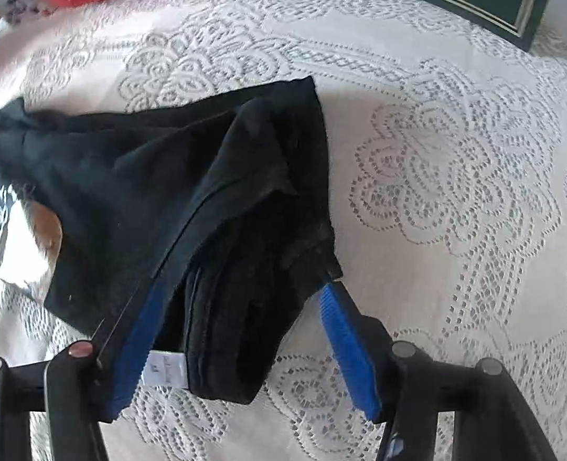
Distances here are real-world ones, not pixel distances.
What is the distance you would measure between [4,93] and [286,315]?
476 mm

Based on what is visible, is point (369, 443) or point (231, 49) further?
point (231, 49)

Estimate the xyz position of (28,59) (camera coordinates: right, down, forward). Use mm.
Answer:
(-365, -247, 311)

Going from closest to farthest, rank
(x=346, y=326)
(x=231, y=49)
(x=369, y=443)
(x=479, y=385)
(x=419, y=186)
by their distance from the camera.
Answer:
(x=479, y=385)
(x=346, y=326)
(x=369, y=443)
(x=419, y=186)
(x=231, y=49)

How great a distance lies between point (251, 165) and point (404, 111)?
0.105 metres

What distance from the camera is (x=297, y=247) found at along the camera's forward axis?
167 millimetres

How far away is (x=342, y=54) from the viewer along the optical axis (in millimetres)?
205

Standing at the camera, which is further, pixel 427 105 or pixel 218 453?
pixel 427 105

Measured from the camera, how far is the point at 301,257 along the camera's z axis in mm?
167

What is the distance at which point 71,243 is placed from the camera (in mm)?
182

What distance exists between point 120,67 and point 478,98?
0.990 ft

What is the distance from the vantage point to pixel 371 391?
0.246ft

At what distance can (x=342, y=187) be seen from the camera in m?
0.179

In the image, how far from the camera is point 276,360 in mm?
160

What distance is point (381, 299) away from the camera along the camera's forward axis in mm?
160

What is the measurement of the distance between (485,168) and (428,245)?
63 mm

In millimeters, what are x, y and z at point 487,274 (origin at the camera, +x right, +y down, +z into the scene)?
(113, 26, 152)

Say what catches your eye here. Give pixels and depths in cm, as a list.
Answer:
- shirt (134, 190): 19.2 cm
